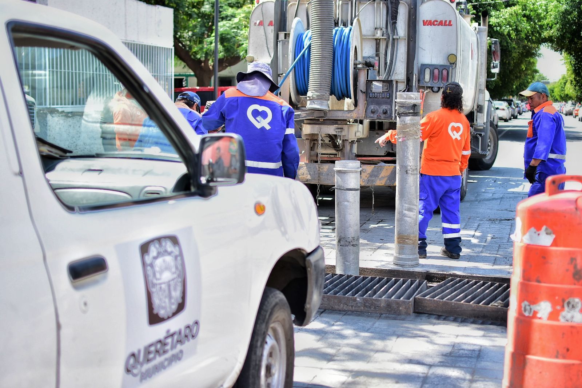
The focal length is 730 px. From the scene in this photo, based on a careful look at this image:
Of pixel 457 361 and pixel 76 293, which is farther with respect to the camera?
pixel 457 361

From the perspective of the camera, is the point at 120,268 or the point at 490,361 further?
the point at 490,361

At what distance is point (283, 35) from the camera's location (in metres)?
10.5

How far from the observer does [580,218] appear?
356cm

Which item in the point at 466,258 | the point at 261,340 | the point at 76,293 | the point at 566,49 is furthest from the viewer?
the point at 566,49

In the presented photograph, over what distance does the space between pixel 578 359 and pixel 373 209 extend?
6.87 m

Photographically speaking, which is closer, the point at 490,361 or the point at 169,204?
the point at 169,204

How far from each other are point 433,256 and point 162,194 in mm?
5477

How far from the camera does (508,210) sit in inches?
441

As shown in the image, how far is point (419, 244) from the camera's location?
784 centimetres

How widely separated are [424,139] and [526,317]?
421cm

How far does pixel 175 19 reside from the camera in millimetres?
28812

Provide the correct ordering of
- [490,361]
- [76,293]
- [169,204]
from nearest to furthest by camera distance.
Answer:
1. [76,293]
2. [169,204]
3. [490,361]

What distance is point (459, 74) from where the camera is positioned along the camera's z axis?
34.4ft

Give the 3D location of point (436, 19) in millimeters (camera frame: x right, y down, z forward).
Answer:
(2041, -2449, 10281)

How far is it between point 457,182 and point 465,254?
0.84 metres

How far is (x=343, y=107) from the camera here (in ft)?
33.0

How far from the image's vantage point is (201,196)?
2.88m

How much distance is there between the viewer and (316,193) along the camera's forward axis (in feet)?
40.5

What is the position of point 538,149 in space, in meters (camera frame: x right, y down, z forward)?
(2.58, -0.47, 7.65)

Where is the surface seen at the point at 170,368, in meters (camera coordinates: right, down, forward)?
(-0.43, 0.62, 2.60)

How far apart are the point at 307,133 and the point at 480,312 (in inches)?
177

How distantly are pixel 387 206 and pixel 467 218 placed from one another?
1495mm
